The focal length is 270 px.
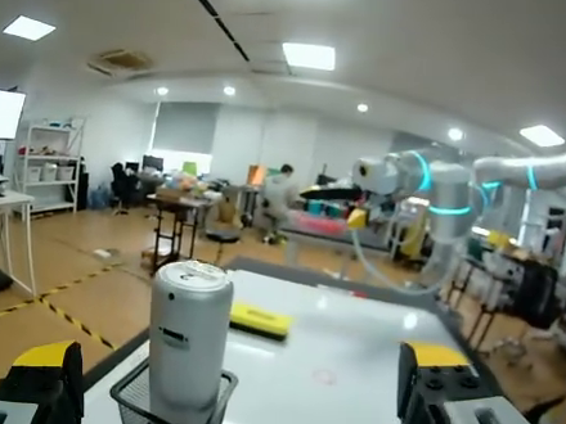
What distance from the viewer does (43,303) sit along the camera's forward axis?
49.34 inches

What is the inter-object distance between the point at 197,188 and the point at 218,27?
185.4cm

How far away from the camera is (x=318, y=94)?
163.84 inches

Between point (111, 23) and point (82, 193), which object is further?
point (82, 193)

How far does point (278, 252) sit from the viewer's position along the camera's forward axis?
4131 mm

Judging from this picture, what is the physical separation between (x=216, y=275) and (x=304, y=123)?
5.29 metres

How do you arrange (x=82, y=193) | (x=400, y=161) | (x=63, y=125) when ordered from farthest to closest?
(x=82, y=193) → (x=63, y=125) → (x=400, y=161)

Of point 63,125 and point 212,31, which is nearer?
point 212,31

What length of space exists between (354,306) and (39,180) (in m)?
4.60

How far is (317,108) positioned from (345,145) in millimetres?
890

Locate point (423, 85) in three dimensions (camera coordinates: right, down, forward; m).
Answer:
(1.905, -1.668, 2.978)

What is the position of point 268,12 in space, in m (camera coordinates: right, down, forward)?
(-0.063, -1.931, 2.109)

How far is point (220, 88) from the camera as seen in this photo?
4.34 meters

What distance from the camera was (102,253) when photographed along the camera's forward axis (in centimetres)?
242.1

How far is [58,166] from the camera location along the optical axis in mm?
3427

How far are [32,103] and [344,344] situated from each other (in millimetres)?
5063

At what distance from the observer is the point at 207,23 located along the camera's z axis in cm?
236.2

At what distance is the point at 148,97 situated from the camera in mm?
4847

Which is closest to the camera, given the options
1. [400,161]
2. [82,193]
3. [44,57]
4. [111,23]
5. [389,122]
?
[400,161]

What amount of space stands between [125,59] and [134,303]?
3.61 metres

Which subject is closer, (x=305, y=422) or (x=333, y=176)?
(x=305, y=422)

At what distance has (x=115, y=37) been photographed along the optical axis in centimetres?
244.9

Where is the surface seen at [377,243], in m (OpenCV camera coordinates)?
(0.636, 0.201, 1.742)
